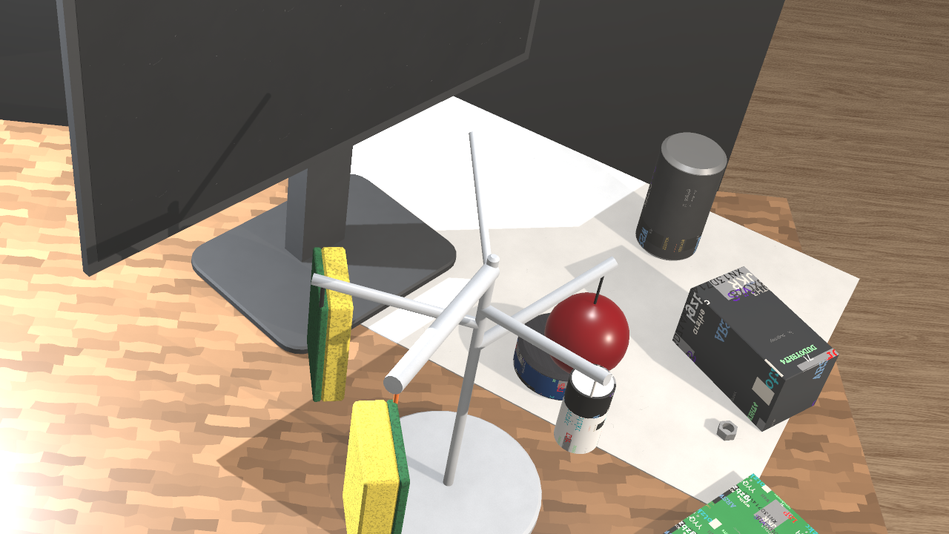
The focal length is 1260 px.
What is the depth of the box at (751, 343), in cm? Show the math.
Physical span ≈ 15.4 cm
Edges: (695, 287), (813, 405)
Apparent span = √((813 - 695)² + (405 - 287)²) = 167 px
Depth = focal length · physical span / apparent span = 1260 · 15.4 / 167 = 116.2 cm
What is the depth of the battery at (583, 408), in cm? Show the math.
Physical span ≈ 3.2 cm
Edges: (562, 402), (606, 415)
Apparent span = √((606 - 562)² + (415 - 402)²) = 46 px
Depth = focal length · physical span / apparent span = 1260 · 3.2 / 46 = 87.7 cm
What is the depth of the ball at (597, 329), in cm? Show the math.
Physical span ≈ 6.3 cm
Edges: (556, 305), (627, 346)
Apparent span = √((627 - 556)² + (346 - 305)²) = 82 px
Depth = focal length · physical span / apparent span = 1260 · 6.3 / 82 = 96.8 cm
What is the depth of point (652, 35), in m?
1.54
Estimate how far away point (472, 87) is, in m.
1.59
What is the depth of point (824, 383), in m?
1.16
